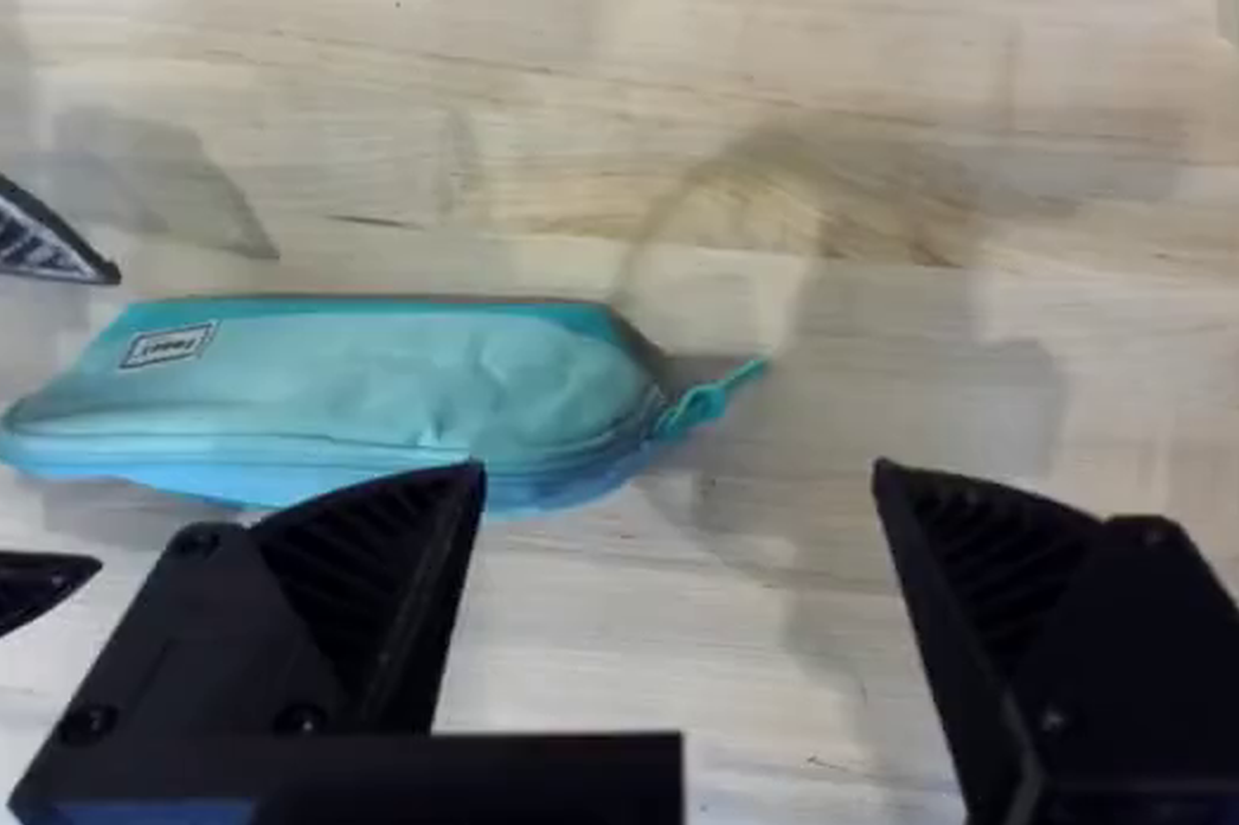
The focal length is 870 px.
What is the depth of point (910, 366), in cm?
34.7
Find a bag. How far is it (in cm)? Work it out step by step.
Location: (351, 387)
Edge pixels: (30, 393), (722, 412)
Apparent span = sqrt((722 - 30)^2 + (412 - 393)^2) = 692 px
Physical span: about 25.1 cm
Depth = focal length * physical span / apparent span = 870 * 25.1 / 692 = 31.6 cm
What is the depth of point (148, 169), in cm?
35.7
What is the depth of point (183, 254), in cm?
36.2
